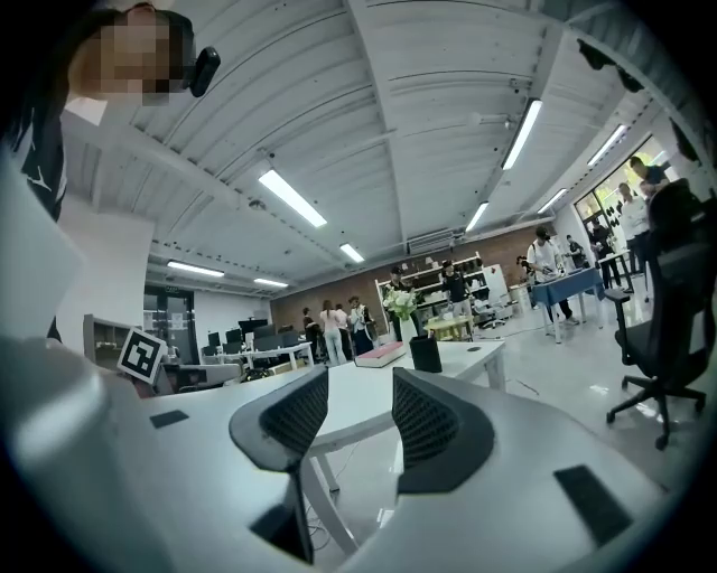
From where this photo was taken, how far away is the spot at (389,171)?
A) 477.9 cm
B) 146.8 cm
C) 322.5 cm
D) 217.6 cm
D

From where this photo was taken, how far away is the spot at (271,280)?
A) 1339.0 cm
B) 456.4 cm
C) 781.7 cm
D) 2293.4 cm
B

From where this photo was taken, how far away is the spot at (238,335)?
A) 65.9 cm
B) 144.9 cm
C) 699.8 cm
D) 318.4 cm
D

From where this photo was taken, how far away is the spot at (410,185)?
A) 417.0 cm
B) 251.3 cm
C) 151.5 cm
B

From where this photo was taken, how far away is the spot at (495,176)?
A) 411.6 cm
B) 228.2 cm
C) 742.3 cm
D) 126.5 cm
B

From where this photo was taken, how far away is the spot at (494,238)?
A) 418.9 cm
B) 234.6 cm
A

